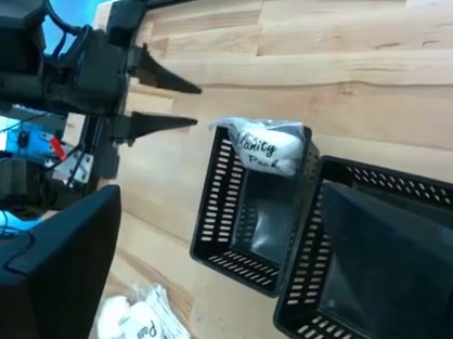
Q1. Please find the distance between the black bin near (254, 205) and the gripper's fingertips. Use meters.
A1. approximately 0.301 meters

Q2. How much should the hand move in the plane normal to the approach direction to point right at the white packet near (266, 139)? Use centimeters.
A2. right 5.3 centimeters, down 5.4 centimeters

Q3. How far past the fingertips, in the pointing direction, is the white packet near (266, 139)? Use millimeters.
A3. approximately 208 millimeters

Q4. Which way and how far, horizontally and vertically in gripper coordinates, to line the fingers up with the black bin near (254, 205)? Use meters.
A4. right 0.055 meters, down 0.150 meters

